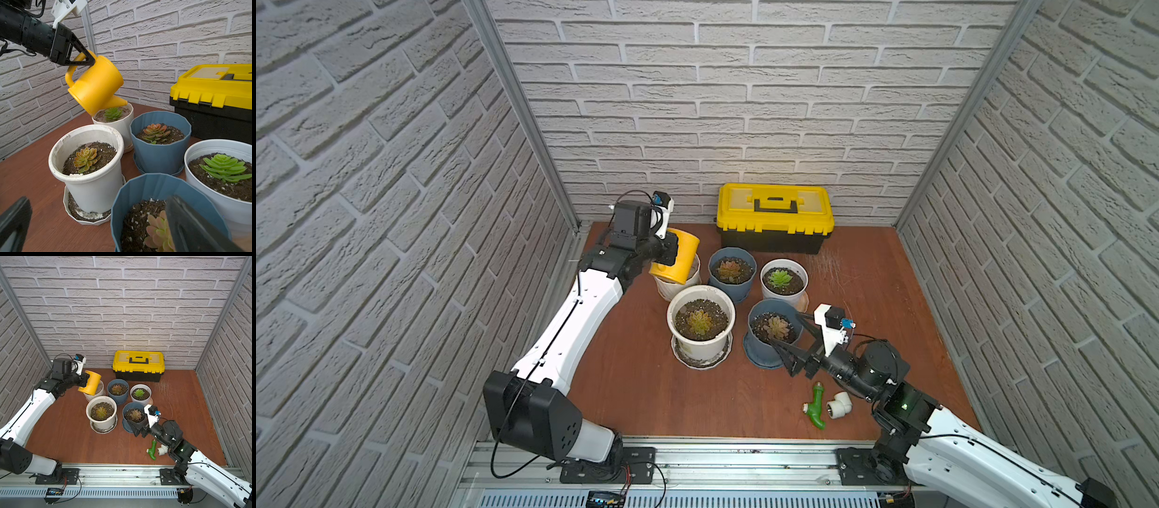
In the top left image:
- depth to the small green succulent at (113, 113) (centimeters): 45.4
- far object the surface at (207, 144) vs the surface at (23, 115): surface at (23, 115)
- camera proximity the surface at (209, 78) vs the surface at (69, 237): surface at (69, 237)
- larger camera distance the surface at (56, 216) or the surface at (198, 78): surface at (198, 78)
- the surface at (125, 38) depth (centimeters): 69.2
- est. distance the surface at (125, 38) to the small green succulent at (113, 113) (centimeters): 43.2
